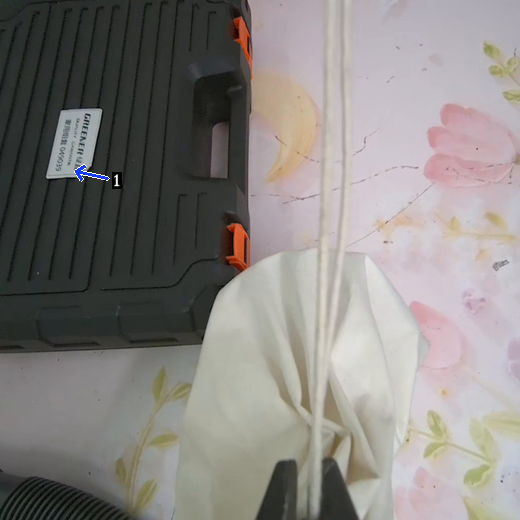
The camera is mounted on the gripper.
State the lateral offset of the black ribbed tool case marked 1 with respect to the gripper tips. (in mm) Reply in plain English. 205 millimeters to the left to line up with the black ribbed tool case marked 1.
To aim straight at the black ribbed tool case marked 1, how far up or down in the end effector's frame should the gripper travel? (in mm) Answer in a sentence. It's 34 millimeters up.
